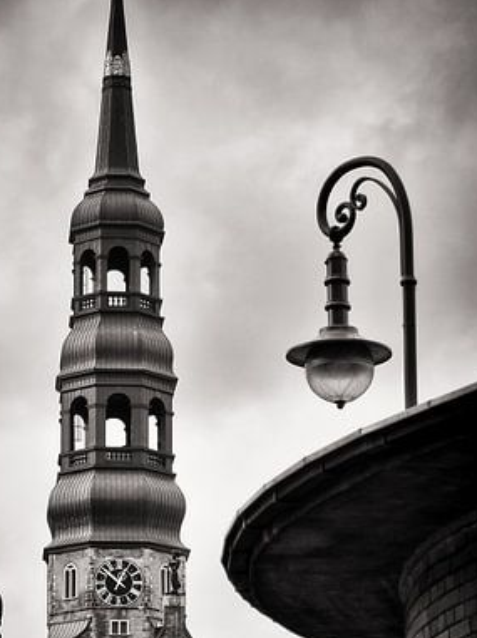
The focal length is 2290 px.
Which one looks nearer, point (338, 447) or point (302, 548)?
point (338, 447)

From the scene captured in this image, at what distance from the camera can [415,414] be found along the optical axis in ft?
41.2

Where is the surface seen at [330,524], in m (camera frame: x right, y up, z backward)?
(0.60, -1.35, -15.05)

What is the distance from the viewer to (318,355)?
52.4ft

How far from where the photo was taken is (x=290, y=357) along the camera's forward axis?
16305 millimetres

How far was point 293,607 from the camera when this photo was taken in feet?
61.3

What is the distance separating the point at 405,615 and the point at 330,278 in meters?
2.60

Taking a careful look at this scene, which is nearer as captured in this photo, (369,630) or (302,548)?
(302,548)

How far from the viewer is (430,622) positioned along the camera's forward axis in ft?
49.4

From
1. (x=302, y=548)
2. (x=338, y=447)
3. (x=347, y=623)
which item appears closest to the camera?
(x=338, y=447)

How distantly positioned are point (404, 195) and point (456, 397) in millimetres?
4217

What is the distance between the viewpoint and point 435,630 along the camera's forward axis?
48.8 ft

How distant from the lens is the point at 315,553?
16.2 m

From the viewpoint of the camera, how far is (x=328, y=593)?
58.6 ft

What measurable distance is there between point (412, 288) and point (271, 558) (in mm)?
2193

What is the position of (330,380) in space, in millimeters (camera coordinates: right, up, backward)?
(640, -431, -15963)

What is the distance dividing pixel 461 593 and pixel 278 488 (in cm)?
132

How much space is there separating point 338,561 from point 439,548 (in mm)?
1637

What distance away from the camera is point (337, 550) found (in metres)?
16.0

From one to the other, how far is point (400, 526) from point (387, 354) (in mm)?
1672

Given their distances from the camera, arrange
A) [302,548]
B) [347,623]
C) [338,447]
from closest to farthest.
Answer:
[338,447], [302,548], [347,623]

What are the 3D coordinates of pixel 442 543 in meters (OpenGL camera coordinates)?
(1.32, -1.45, -14.87)
